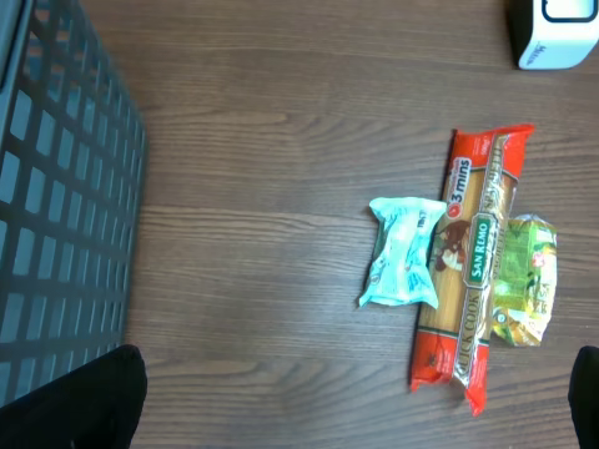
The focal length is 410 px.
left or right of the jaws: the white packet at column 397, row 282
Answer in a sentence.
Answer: The answer is right.
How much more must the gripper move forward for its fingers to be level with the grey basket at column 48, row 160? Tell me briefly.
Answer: 176 millimetres in the pointing direction.
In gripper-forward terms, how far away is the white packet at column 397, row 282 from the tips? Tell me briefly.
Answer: Around 281 millimetres to go.
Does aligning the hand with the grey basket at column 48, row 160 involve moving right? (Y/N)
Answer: N
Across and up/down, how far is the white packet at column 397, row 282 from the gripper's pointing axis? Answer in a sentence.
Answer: Move the gripper 46 millimetres to the right and 166 millimetres down.
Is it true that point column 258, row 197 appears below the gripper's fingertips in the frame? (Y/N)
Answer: N.
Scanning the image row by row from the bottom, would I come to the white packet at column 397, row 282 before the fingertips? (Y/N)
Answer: N.
